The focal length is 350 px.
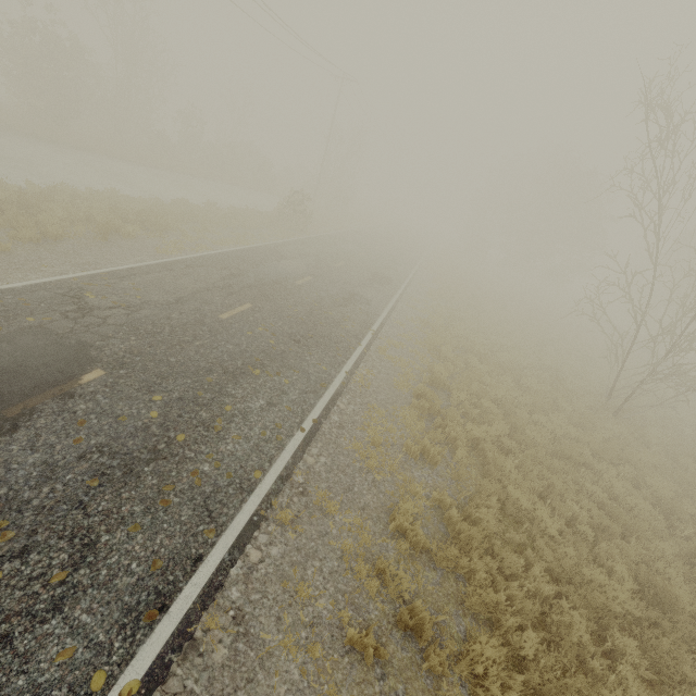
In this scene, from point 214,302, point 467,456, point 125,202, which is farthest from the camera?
point 125,202

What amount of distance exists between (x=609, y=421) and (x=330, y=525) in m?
12.8

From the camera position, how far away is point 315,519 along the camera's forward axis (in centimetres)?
556

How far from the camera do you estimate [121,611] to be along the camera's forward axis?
11.9ft

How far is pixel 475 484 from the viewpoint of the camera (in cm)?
787

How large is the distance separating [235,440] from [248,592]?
235cm

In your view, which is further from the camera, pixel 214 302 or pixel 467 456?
pixel 214 302

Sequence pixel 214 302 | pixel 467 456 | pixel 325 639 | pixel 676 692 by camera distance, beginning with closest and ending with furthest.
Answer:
pixel 325 639
pixel 676 692
pixel 467 456
pixel 214 302

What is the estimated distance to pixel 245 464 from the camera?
575 cm

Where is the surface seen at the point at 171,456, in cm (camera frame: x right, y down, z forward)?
(-272, 166, 535)

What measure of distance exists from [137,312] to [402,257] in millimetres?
23846

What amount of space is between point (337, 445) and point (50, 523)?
14.8ft

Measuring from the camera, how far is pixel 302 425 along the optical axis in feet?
23.3

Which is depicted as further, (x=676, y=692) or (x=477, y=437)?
(x=477, y=437)

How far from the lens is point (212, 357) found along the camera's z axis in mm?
7824

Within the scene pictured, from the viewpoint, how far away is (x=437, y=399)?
9383mm

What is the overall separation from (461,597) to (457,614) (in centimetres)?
24

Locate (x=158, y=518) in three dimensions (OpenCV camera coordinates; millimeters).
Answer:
(-2469, 2214, 4527)

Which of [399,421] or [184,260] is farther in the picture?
[184,260]

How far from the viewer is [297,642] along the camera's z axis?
4094 millimetres

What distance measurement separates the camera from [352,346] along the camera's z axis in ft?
36.4
